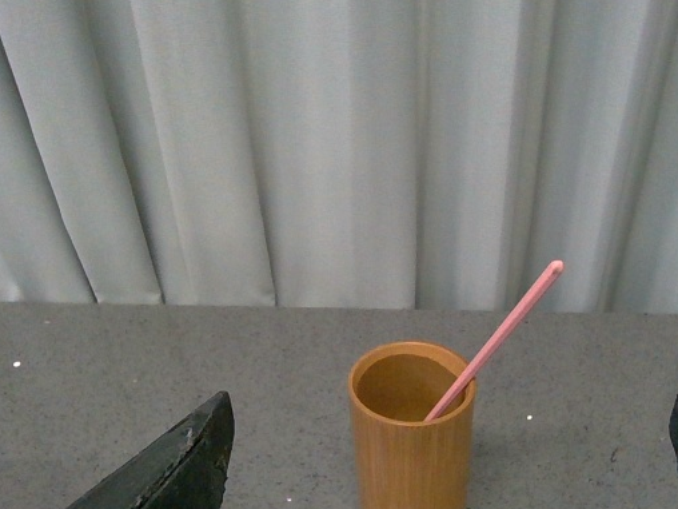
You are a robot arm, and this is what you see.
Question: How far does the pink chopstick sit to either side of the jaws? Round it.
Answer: right 3 inches

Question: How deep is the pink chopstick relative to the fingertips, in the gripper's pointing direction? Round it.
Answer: around 7 inches

